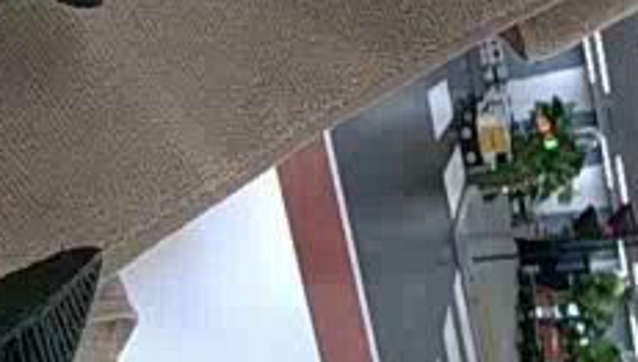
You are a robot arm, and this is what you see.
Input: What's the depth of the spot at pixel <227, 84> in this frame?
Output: ~0.22 m
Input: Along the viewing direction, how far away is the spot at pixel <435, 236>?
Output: ~5.58 m
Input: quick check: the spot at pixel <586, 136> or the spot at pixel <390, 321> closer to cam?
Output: the spot at pixel <390, 321>
